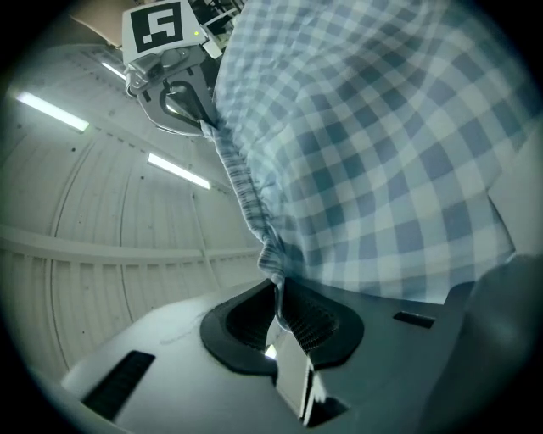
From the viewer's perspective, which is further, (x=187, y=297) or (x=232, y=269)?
(x=232, y=269)

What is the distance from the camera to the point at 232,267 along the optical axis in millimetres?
2257

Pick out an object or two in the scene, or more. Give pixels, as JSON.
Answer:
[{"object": "checked shorts", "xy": [383, 152]}]

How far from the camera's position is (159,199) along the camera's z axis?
159.0 centimetres

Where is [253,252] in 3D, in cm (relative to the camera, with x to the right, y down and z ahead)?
(-51.1, 86.4, 297.9)

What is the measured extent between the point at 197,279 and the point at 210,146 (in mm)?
3766

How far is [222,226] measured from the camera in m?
2.720

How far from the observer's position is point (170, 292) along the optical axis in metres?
1.086

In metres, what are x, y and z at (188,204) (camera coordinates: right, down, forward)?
(-1.603, -0.215, 2.131)

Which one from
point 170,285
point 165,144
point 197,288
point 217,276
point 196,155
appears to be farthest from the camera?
point 196,155

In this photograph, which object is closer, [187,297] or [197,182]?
[187,297]

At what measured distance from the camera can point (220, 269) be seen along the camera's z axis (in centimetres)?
196.9

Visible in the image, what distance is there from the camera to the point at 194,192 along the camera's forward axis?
2451 mm

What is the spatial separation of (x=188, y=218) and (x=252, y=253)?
1627 millimetres

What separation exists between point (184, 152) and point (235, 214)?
225.7cm

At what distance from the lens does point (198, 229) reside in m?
2.060

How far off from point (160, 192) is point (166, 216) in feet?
1.473

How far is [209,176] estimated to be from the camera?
3.078 meters
